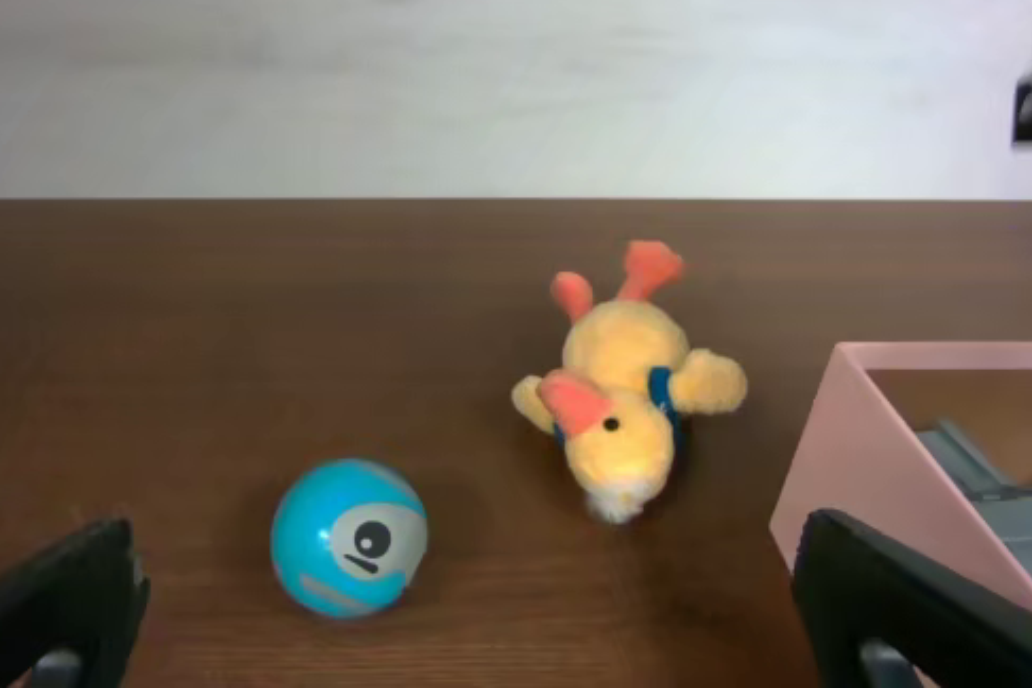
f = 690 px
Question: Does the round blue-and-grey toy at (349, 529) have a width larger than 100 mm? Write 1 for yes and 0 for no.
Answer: 0

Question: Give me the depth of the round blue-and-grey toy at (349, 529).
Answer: It's roughly 243 mm from the lens.

